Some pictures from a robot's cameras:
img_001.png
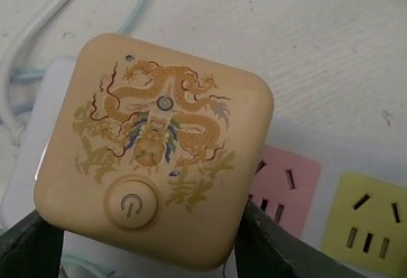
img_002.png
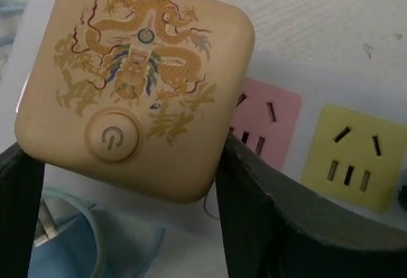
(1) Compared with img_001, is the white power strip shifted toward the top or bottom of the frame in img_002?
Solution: top
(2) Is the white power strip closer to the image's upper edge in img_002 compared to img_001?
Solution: yes
